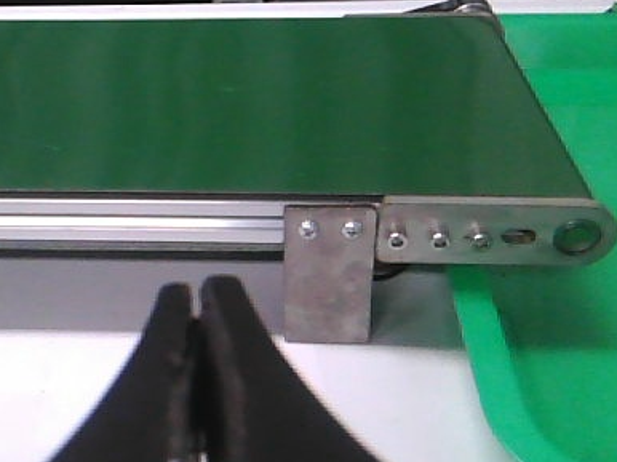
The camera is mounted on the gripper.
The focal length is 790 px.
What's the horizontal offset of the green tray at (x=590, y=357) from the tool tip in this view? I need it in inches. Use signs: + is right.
5.7
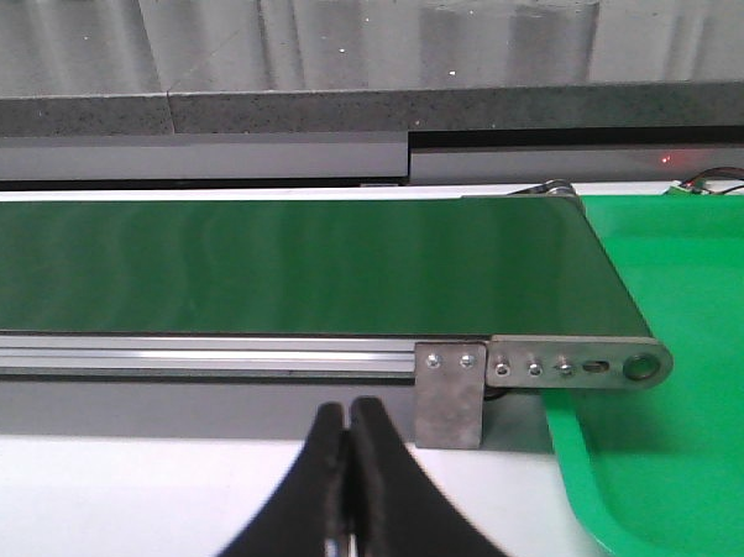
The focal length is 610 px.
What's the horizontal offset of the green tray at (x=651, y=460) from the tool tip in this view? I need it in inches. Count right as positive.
5.7
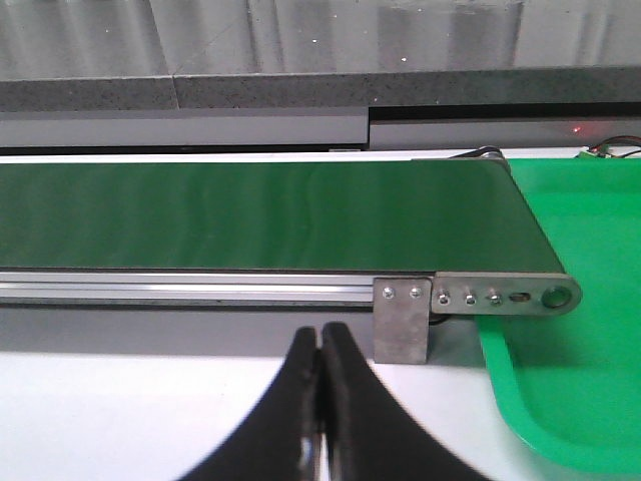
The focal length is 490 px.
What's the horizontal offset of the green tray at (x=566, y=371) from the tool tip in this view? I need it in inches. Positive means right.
5.8
